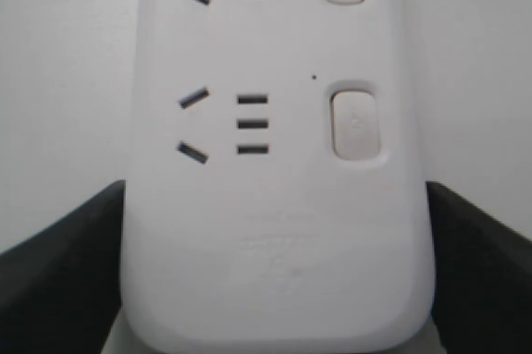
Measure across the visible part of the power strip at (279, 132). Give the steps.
True size ≈ 6.6 cm
Opposite edges: (134, 132), (415, 132)
Apparent size = 415 - 134 = 281 px
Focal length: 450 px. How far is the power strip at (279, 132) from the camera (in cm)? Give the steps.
Depth = focal length × true size / apparent size = 450 × 6.6 / 281 = 10.6 cm
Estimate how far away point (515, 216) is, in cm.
13.8
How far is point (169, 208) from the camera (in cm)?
9.9
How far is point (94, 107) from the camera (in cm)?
14.1
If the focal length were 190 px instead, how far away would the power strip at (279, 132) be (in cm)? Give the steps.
Depth = focal length × true size / apparent size = 190 × 6.6 / 281 = 4.5 cm
